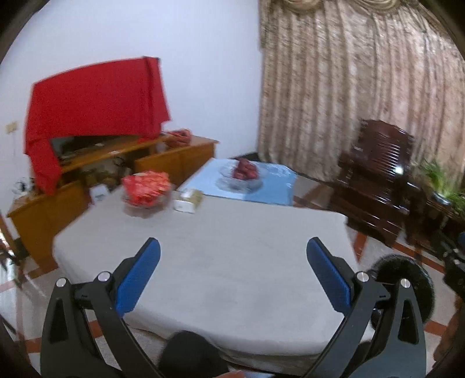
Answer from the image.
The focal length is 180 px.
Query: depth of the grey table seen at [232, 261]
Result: 52.1 cm
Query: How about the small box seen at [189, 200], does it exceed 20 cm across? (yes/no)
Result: no
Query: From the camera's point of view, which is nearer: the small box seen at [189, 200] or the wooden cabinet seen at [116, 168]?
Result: the small box
